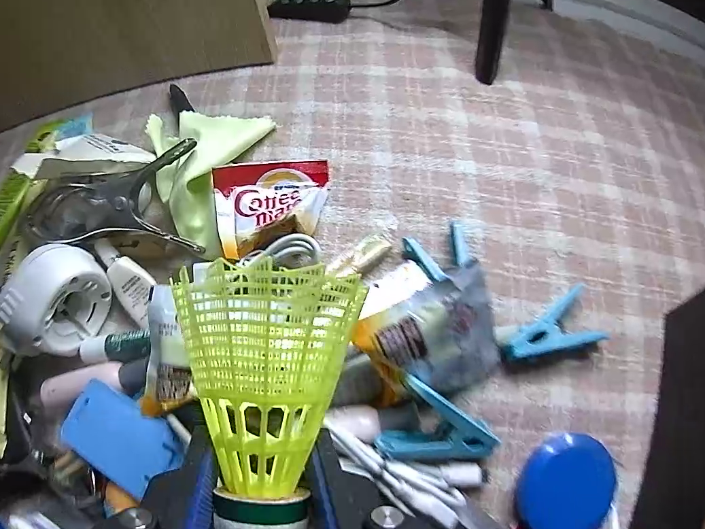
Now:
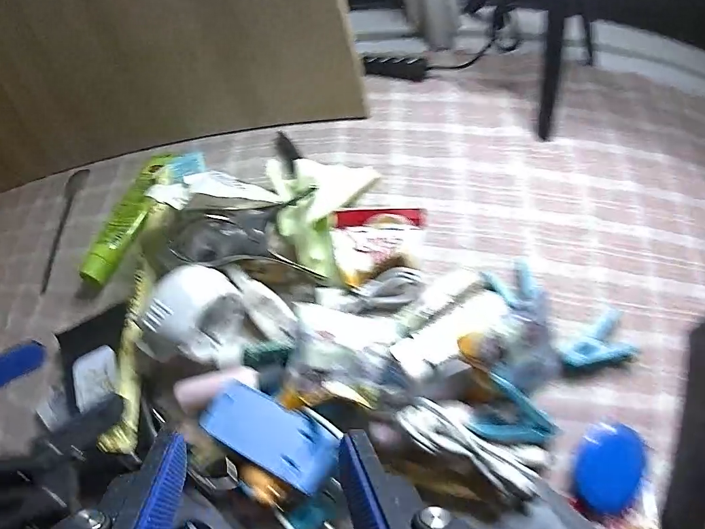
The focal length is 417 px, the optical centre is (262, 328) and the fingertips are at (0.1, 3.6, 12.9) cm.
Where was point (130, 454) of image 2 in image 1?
[1, 460]
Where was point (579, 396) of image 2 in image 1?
[527, 396]
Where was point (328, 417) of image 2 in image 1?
[190, 426]
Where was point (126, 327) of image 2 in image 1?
out of view
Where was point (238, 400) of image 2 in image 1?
[94, 402]
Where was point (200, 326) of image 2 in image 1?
[56, 314]
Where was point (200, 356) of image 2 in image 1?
[63, 349]
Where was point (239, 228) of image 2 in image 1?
[103, 196]
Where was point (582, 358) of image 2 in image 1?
[533, 348]
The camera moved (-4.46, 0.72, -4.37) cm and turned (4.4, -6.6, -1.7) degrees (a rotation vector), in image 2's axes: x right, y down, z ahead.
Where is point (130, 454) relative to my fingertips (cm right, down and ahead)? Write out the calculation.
In image 1: (1, 460)
Lens distortion: too large to triangulate
Estimated depth: about 25.1 cm
Right of the camera: about -8.5 cm
Down from the camera: about 8.1 cm
From the fingertips = (right, down, depth) - fingertips = (-8.5, 8.1, 25.1) - (0.1, 3.6, 12.9) = (-8.6, 4.5, 12.2) cm
Between the fingers? no
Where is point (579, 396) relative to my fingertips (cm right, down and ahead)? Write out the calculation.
In image 1: (527, 396)
Lens distortion: too large to triangulate
Estimated depth: about 18.2 cm
Right of the camera: about 17.8 cm
Down from the camera: about 3.8 cm
From the fingertips = (right, down, depth) - fingertips = (17.8, 3.8, 18.2) - (0.1, 3.6, 12.9) = (17.7, 0.2, 5.3) cm
Between the fingers? no
